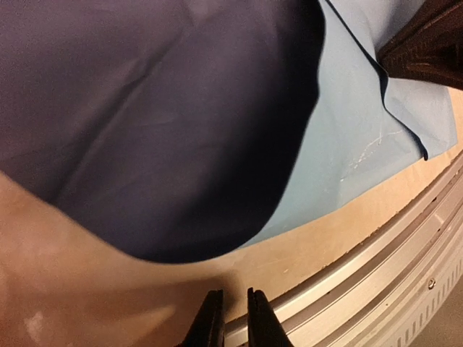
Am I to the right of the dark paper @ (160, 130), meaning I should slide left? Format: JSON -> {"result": true}
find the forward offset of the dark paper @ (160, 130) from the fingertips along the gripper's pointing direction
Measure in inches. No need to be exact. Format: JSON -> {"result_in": 1}
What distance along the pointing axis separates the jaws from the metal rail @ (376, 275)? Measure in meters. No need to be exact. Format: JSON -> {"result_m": 0.03}
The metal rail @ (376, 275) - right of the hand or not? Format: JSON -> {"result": true}
